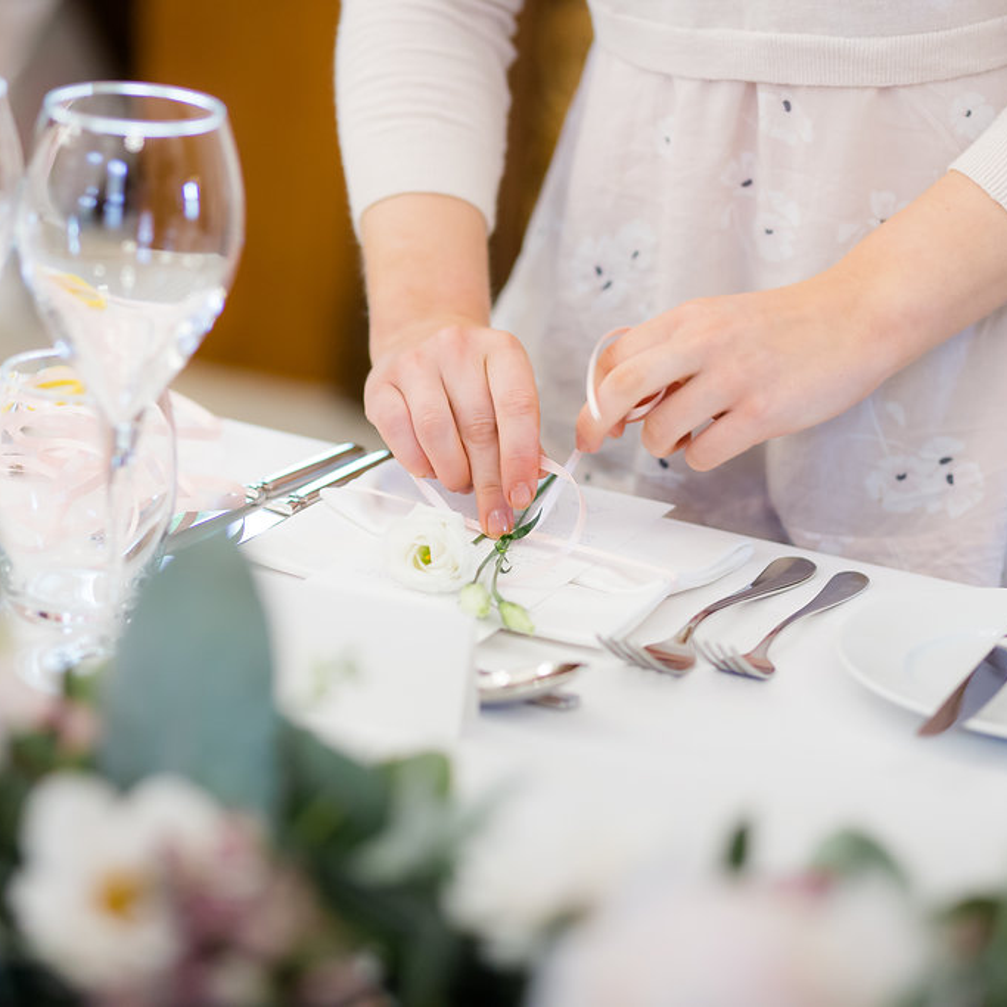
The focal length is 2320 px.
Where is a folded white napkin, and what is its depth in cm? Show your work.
Location: (541, 561)
Edge pixels: (248, 543), (746, 561)
Span in the image = sqrt((746 - 248)**2 + (561 - 543)**2) = 498 px
Real span ~ 21.1 cm
Distance = focal length * real span / span in the image = 2320 * 21.1 / 498 = 98.3 cm
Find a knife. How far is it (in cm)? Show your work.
Location: (283, 493)
Edge pixels: (162, 547), (384, 450)
Span in the image = sqrt((384 - 162)**2 + (547 - 450)**2) = 242 px
Real span ~ 10.9 cm
Distance = focal length * real span / span in the image = 2320 * 10.9 / 242 = 104.5 cm
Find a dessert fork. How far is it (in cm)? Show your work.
Location: (678, 642)
Edge pixels: (627, 664), (810, 562)
Span in the image = sqrt((810 - 627)**2 + (664 - 562)**2) = 210 px
Real span ~ 8.1 cm
Distance = focal length * real span / span in the image = 2320 * 8.1 / 210 = 89.5 cm
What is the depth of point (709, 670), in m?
0.897
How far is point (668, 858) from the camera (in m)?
0.597
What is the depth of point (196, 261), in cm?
78.4
